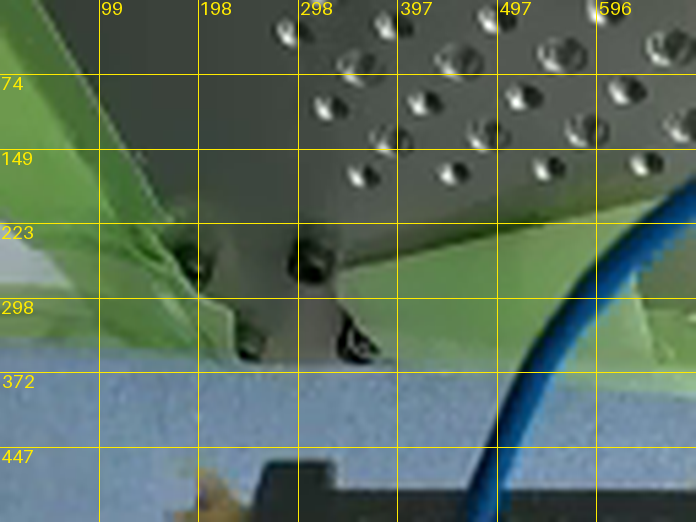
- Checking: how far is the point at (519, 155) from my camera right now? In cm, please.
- 32.8 cm
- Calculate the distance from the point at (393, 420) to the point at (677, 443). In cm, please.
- 7.9 cm
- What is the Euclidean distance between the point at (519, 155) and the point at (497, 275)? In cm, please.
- 3.4 cm
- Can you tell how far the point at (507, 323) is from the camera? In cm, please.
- 35.9 cm
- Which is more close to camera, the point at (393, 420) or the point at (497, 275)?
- the point at (497, 275)
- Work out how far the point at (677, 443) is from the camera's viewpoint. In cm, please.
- 40.5 cm
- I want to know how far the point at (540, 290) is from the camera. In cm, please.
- 34.9 cm
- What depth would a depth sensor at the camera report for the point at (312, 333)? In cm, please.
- 39.1 cm
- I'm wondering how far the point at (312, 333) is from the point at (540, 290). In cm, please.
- 6.6 cm
